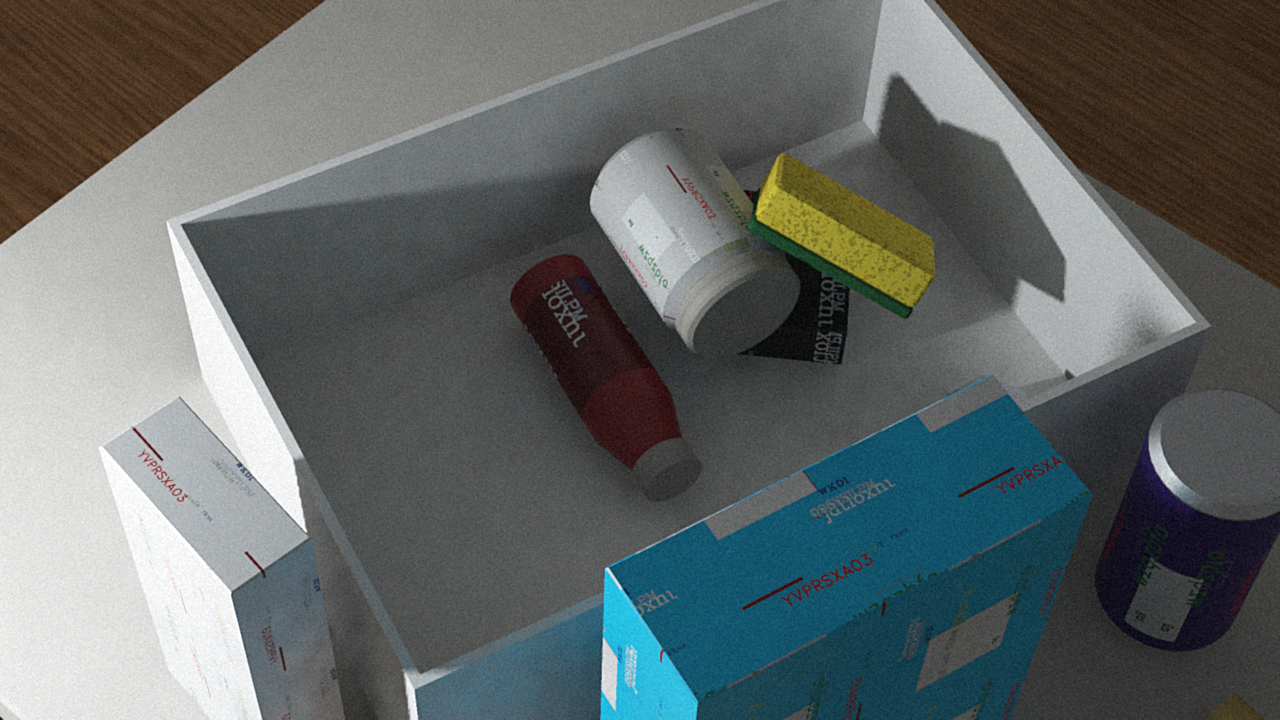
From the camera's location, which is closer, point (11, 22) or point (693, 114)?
point (693, 114)

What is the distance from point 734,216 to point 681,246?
1.15 inches

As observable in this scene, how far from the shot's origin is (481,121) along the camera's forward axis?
100.8 centimetres

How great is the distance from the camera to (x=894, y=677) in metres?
0.791

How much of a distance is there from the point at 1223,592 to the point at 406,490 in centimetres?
37.3

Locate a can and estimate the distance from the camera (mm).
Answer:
[1193,521], 896 mm

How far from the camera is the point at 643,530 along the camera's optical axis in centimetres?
100.9

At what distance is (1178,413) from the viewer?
911 millimetres

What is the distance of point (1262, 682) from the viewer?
3.200 ft

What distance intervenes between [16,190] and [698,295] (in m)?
1.477

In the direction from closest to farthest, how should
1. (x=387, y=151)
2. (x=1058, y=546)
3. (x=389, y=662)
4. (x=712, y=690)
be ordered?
(x=712, y=690) < (x=1058, y=546) < (x=389, y=662) < (x=387, y=151)

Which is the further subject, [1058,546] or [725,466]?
[725,466]

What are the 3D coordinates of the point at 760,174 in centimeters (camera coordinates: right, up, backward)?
(6.3, 9.7, -113.9)

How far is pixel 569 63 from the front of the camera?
118.6cm

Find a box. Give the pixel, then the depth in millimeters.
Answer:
(223,573), 787 millimeters

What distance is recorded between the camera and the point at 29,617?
97.7cm

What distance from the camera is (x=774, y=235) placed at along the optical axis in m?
0.995

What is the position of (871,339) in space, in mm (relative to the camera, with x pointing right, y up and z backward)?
(115, 10, -1078)

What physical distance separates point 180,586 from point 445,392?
237 millimetres
